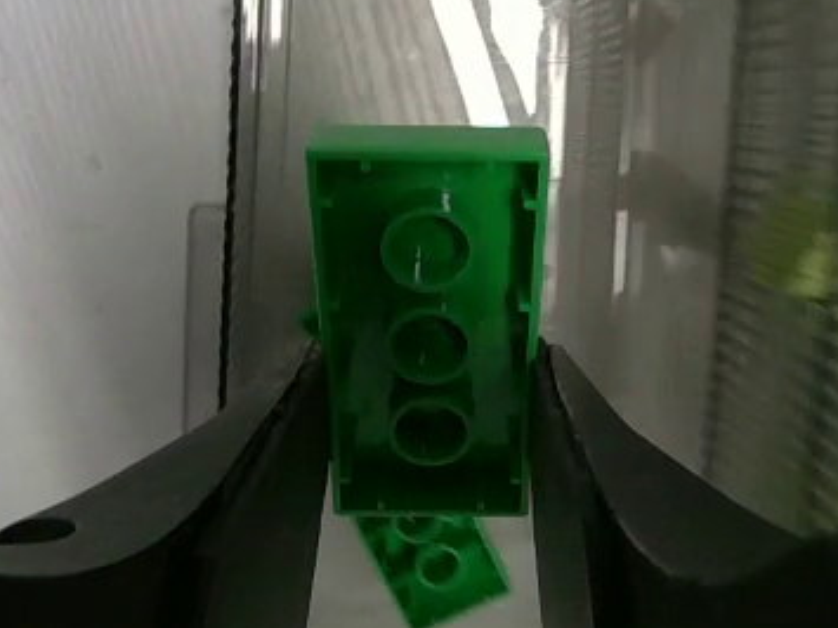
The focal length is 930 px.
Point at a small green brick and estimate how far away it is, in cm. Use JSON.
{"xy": [437, 563], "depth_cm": 26.1}
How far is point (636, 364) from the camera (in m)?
0.29
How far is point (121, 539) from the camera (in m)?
0.07
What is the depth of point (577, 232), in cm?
27.6
